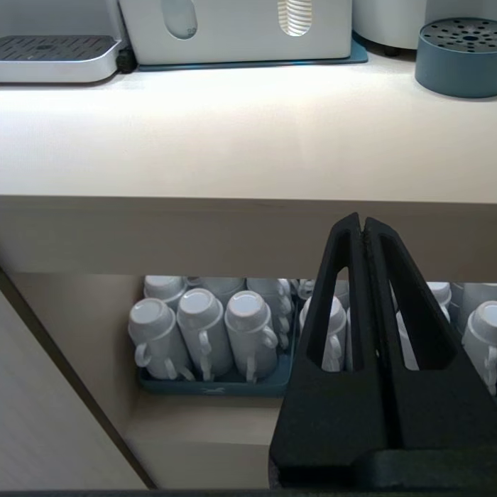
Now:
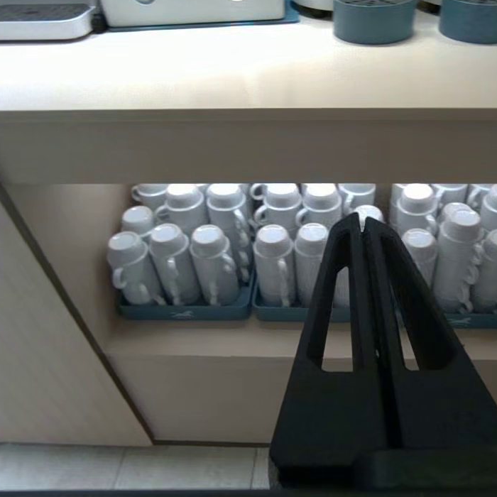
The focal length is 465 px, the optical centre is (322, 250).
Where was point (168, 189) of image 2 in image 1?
hidden
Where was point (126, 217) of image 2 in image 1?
[149, 280]
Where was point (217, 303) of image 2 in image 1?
[254, 378]
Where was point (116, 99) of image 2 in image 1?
[156, 179]
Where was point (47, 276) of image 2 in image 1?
[59, 368]
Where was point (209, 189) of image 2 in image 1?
hidden
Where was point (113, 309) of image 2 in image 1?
[134, 386]
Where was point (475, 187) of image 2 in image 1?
out of view
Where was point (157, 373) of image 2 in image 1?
[183, 457]
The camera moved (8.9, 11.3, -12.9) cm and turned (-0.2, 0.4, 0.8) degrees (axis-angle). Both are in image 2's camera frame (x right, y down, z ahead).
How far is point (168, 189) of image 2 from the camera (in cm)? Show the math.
Same point in image 1: hidden, so can't triangulate
Depth by eye ~ 89.2 cm
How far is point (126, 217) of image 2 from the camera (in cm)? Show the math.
Same point in image 1: (149, 280)
Lens distortion: small
With the camera's turn undone = (149, 280) rotated by (0.2, -0.4, -0.8) degrees = (146, 281)
Parallax in y = 281 - 217 = 64 px
Pixels from centre = 281 - 250 = 31 px
Depth = (focal length * move down - pixels from centre * move ahead) / parallax = (465 * 11.3 - 31 * (-12.9)) / 64 = (5254.5 - (-399.9)) / 64 = 5654.4 / 64 = 88.3 cm
